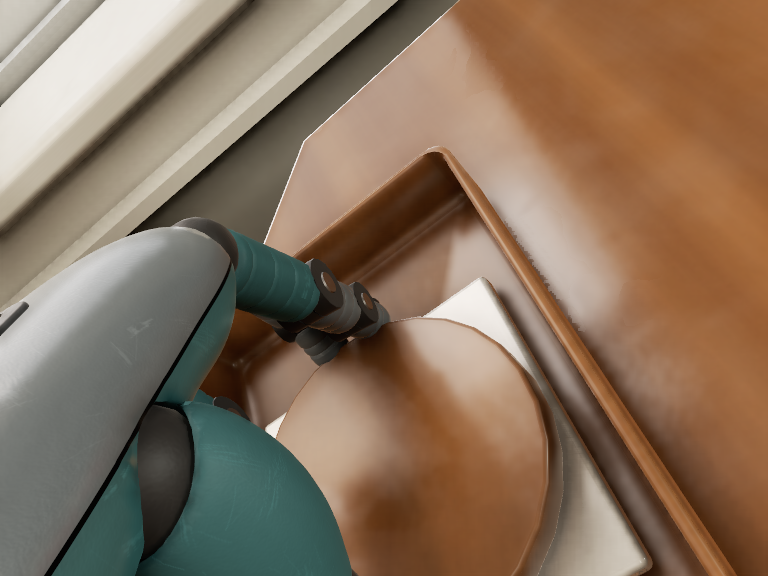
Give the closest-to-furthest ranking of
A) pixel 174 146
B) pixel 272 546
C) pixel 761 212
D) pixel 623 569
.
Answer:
1. pixel 272 546
2. pixel 623 569
3. pixel 761 212
4. pixel 174 146

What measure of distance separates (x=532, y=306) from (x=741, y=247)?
62 mm

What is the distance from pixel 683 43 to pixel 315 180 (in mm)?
165

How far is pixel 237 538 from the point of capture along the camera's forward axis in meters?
0.09

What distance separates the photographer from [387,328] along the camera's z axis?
212mm

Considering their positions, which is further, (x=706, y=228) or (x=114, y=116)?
(x=114, y=116)

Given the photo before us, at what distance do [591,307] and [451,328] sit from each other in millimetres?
45

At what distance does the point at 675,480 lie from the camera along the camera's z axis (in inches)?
6.72

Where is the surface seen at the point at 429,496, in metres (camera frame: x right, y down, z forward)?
(0.012, 0.056, 0.177)

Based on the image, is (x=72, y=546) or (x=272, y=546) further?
(x=272, y=546)

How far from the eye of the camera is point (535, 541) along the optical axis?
0.517 ft

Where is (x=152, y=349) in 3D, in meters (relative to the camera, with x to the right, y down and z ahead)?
(-0.035, 0.009, 0.100)

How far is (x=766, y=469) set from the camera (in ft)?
0.53

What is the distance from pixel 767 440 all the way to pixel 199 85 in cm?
40.3

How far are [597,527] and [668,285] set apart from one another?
0.07 m

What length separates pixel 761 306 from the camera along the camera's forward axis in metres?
0.18

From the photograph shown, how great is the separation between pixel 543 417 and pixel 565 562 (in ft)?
0.12

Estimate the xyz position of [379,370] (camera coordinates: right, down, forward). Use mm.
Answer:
(-1, 26, 206)

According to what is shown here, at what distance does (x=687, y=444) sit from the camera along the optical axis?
0.567ft

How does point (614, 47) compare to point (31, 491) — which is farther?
point (614, 47)

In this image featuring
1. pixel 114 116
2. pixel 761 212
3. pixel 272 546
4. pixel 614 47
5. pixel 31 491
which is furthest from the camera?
pixel 114 116

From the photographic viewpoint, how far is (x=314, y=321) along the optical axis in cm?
18.3

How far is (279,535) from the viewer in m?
0.10
